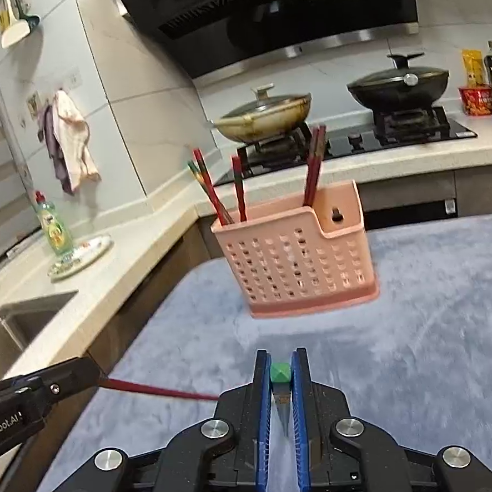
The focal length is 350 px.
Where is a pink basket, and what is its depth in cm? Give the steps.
Position in the image: (294, 260)
Edge pixels: (233, 272), (366, 238)
Apparent size = √((366 − 233)² + (272 − 238)²) = 137 px
True size ≈ 17.8 cm
Distance from the camera = focal length × true size ÷ apparent size = 350 × 17.8 ÷ 137 = 45.5 cm
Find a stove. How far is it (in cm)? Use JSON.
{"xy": [395, 130], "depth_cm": 92.3}
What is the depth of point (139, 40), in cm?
88.6
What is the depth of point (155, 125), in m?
0.98
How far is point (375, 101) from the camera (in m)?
0.87
